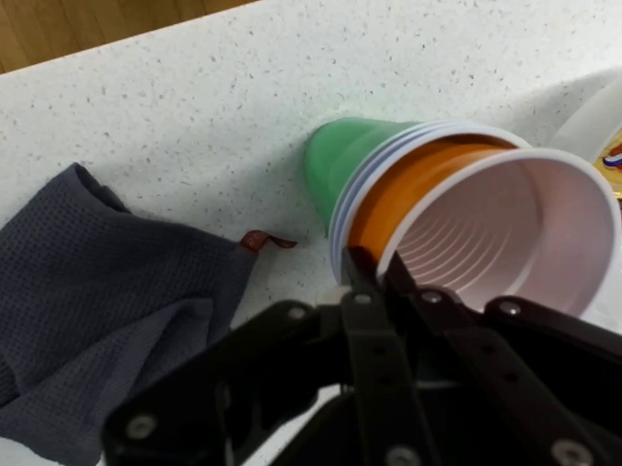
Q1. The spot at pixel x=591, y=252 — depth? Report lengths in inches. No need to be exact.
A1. Its depth is about 7 in.

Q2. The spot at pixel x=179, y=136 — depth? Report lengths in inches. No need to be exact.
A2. Its depth is about 11 in.

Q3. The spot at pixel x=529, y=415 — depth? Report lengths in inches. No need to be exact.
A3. Its depth is about 3 in.

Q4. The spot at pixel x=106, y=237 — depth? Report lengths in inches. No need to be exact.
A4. Its depth is about 11 in.

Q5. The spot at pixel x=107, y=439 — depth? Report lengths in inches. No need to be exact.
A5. Its depth is about 3 in.

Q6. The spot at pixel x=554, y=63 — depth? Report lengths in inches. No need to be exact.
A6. Its depth is about 12 in.

